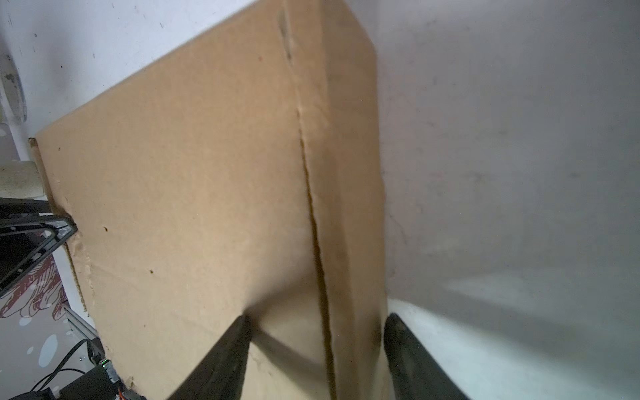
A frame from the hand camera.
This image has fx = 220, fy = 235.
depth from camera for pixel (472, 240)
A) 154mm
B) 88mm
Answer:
B) 88mm
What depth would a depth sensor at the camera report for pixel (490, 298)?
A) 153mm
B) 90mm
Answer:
B) 90mm
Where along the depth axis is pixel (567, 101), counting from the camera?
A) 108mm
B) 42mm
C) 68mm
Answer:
C) 68mm
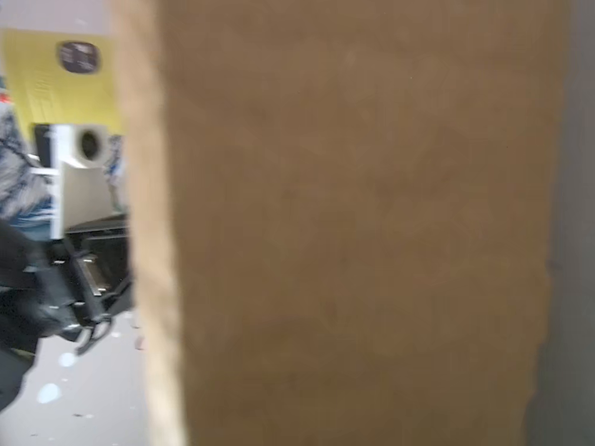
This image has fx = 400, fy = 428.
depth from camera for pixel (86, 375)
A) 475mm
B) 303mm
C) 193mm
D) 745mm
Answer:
D) 745mm
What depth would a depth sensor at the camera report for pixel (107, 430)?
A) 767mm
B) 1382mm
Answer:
A) 767mm
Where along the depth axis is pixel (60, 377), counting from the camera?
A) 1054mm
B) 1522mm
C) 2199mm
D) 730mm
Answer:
D) 730mm
